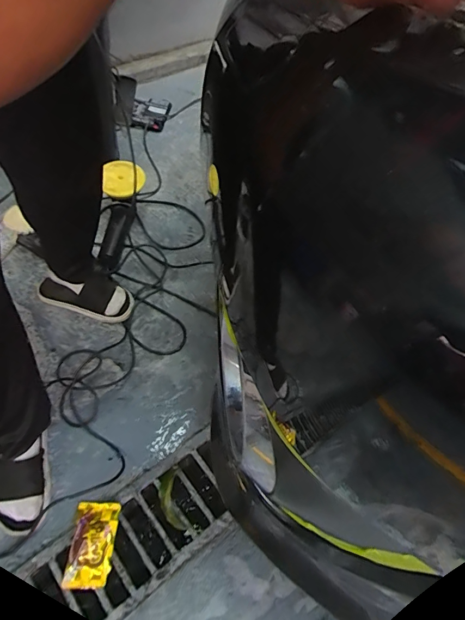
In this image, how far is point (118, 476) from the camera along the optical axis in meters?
0.87

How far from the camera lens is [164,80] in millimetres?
1660

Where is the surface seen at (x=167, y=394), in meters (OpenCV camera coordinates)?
(-0.166, 0.218, 1.009)

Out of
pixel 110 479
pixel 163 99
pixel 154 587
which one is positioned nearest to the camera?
pixel 154 587

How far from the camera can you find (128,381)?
1.00 meters

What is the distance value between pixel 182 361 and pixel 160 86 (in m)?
1.24

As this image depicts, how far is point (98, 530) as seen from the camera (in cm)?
81.8

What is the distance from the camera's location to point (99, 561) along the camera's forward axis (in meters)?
0.78

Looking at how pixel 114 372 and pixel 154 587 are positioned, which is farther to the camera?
pixel 114 372

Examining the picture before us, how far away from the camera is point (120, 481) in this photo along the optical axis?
2.850 feet

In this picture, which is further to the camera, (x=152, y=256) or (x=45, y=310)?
(x=152, y=256)

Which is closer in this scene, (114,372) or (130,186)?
(114,372)

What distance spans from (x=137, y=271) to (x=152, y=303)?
0.13m

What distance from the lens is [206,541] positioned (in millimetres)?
825

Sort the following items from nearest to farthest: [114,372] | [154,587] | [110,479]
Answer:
[154,587]
[110,479]
[114,372]

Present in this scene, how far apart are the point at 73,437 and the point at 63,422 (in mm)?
44

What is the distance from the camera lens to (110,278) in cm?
111.4

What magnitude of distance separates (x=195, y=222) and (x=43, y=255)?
1.582 feet

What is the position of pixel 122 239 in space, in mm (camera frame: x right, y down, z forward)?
(-332, -212, 1182)

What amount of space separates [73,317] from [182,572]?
68.2cm

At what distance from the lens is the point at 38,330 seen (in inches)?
41.30

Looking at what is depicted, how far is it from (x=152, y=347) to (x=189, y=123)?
0.99 metres

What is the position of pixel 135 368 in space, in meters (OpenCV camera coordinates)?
(-0.255, 0.152, 1.030)
